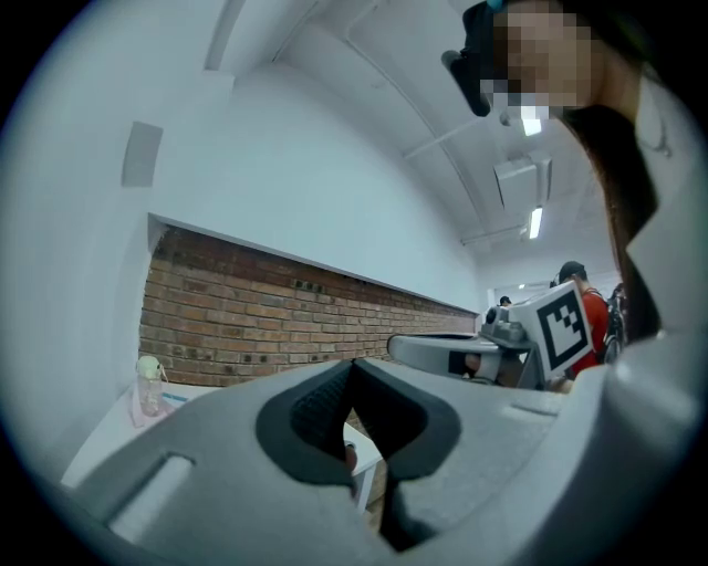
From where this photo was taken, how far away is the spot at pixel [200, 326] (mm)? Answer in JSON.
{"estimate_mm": 570}
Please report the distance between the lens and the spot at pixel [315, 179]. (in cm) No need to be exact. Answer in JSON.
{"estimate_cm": 89}
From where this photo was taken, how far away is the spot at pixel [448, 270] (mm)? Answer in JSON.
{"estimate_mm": 2215}
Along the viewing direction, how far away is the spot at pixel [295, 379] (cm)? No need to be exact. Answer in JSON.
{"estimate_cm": 8}
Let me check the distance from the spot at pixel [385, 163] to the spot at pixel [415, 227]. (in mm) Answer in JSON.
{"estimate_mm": 725}
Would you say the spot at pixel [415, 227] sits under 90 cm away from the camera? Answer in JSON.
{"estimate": false}
